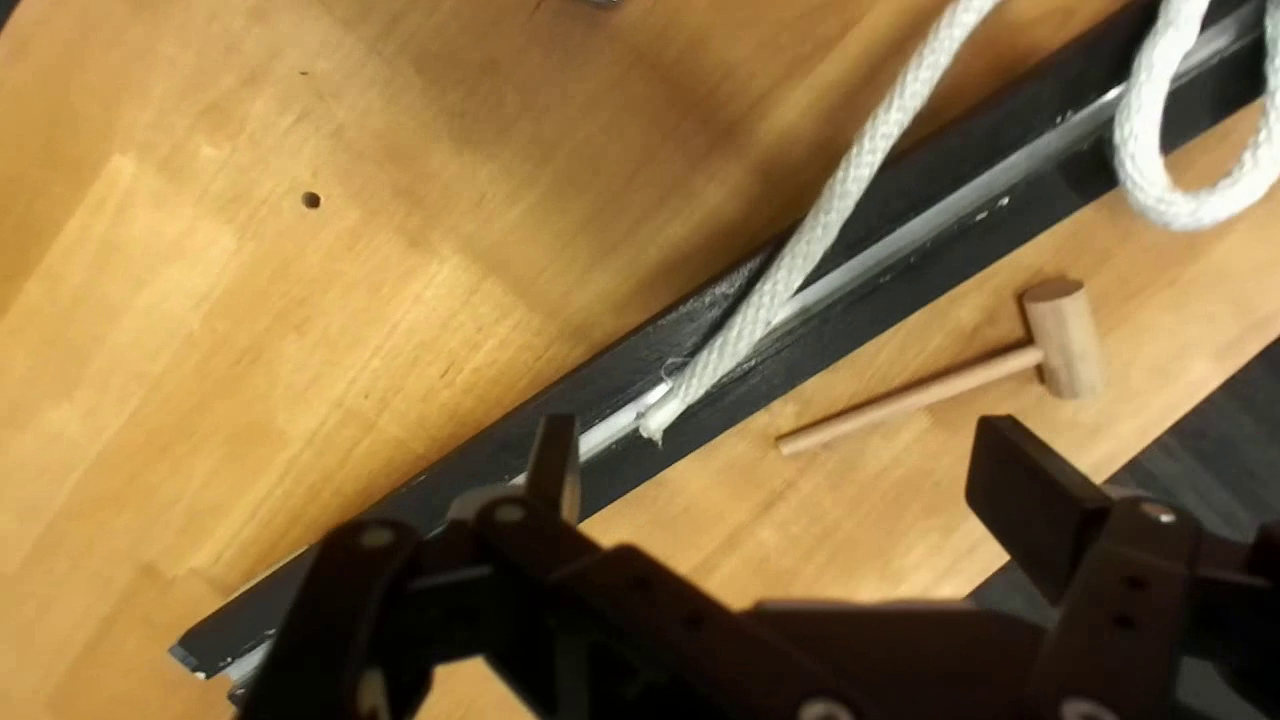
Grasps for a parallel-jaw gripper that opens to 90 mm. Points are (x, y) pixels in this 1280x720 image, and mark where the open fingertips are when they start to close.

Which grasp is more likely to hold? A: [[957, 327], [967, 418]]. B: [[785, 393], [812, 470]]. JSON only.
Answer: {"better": "A", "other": "off_balance"}

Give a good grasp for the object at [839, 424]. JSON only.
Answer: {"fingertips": [[920, 361], [930, 417]]}

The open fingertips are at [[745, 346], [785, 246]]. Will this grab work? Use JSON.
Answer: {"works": false, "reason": "too_narrow"}

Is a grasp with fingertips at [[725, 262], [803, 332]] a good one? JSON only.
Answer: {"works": true}

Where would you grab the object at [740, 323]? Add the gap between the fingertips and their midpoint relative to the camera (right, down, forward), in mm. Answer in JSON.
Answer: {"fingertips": [[725, 281], [789, 330]], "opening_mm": 39, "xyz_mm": [54, -27, 343]}

